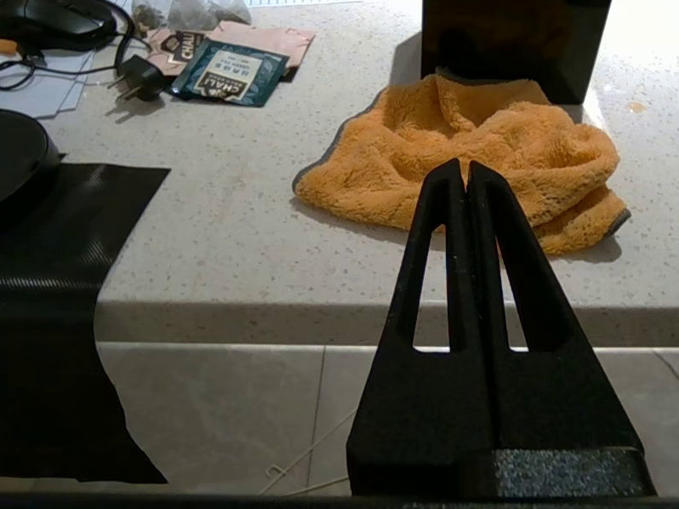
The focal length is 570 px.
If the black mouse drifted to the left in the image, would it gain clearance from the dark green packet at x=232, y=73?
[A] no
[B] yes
B
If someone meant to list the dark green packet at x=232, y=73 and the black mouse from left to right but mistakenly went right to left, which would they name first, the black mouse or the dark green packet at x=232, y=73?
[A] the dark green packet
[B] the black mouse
A
